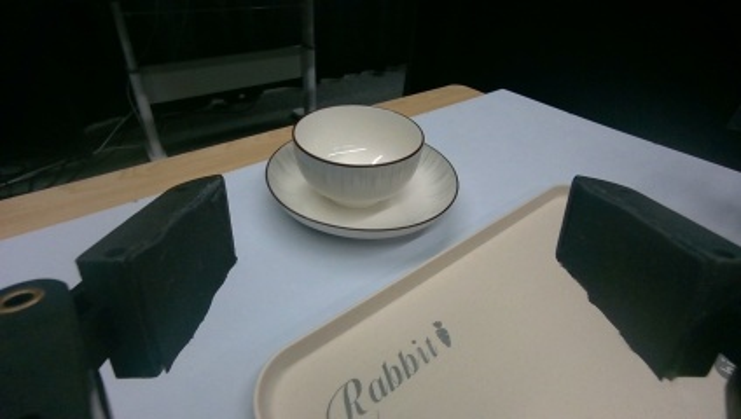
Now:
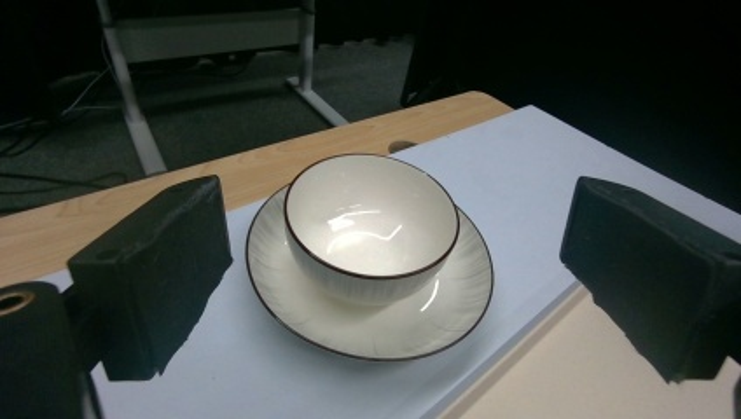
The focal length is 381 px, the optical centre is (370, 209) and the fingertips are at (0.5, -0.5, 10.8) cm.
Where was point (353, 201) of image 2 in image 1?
[346, 141]
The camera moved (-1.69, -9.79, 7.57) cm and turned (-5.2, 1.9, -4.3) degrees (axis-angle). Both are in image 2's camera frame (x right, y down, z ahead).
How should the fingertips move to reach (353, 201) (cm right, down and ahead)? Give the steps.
Same point in image 1: (346, 141)
Lens distortion: small
Without the rotation = (346, 141) rotated by (5.2, -1.9, 4.3) degrees = (339, 102)
Parallax in y = 102 - 201 = -99 px
Pixels from centre = 102 - 209 = -107 px
Depth = (focal length * move down - pixels from centre * move ahead) / parallax = (381 * (-9.79) - (-107) * 7.57) / (-99) = (-3729.99 - (-809.99)) / (-99) = -2920 / (-99) = 29.5 cm
Right of the camera = (x - centre x) * depth / focal length = (353 - 370) * 29.5 / 381 = -1.3 cm
Down from the camera = (y - centre y) * depth / focal length = (201 - 209) * 29.5 / 381 = -0.6 cm
Offset = (right, down, depth) - fingertips = (-1.3, -0.6, 29.5) - (0.5, -0.5, 10.8) = (-1.8, -0.1, 18.7) cm
Is that point where the fingertips would close? no
